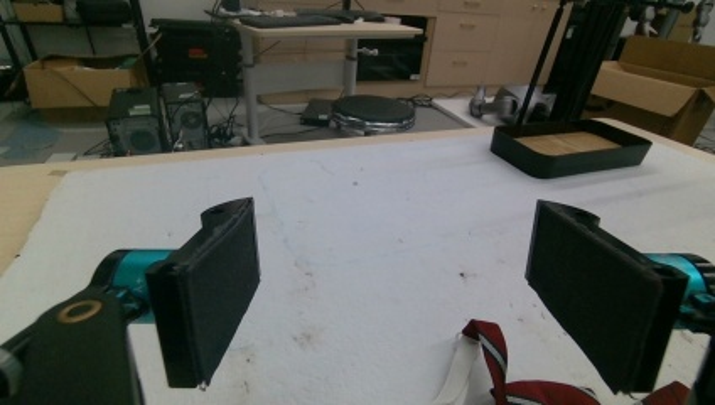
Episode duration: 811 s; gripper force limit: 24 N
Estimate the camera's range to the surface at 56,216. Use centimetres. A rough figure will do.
30 cm.
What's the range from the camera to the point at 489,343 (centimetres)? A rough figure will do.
19 cm.
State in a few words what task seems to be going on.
Possibly picking up a striped ribbon or strap
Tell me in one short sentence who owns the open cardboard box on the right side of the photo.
The photo doesn't show who owns that box.
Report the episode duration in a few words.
811 seconds
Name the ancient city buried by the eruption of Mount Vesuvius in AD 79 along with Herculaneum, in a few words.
Pompeii
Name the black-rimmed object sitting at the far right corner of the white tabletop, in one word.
Tray
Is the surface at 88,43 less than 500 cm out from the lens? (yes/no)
Yes.
